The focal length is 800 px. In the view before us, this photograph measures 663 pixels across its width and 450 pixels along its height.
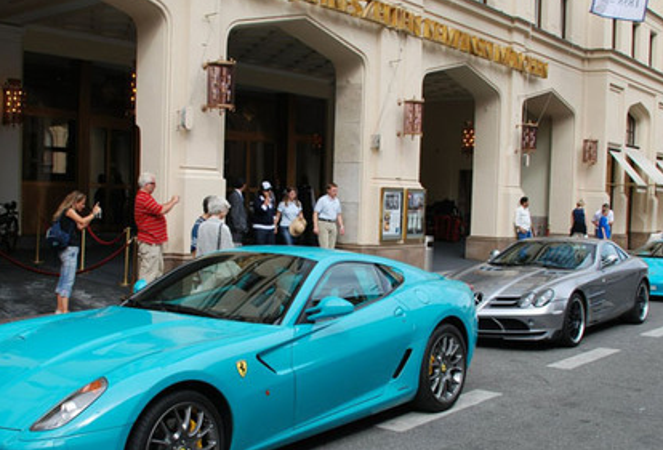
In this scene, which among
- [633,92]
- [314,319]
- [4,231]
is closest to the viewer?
[314,319]

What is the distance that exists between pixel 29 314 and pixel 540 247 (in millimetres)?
7264

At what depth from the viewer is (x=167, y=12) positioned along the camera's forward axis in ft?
40.7

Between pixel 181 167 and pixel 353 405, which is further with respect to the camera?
pixel 181 167

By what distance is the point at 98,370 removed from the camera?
168 inches

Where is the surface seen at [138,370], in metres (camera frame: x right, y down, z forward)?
(-1.05, 0.79, 4.26)

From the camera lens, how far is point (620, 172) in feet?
92.5

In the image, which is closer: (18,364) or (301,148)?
(18,364)

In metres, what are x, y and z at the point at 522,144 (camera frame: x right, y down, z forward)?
(5.38, -2.25, 22.70)

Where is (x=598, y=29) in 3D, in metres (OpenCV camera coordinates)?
(8.78, -6.43, 26.77)

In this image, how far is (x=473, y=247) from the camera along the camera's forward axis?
2224 cm

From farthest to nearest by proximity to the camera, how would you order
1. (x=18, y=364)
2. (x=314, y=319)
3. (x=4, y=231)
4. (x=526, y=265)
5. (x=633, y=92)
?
(x=633, y=92) → (x=4, y=231) → (x=526, y=265) → (x=314, y=319) → (x=18, y=364)

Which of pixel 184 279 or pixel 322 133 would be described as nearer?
pixel 184 279

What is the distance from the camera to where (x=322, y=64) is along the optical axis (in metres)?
22.5

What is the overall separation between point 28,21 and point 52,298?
24.5 feet

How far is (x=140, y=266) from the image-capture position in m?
10.8

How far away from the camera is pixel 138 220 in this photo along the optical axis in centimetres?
1061

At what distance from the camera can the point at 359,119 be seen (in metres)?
16.8

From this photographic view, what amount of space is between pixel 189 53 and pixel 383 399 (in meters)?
8.26

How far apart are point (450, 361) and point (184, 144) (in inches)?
279

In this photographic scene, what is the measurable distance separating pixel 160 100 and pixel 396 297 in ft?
24.2

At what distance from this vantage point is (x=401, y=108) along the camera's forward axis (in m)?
17.5

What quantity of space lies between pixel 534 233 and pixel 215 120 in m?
14.9
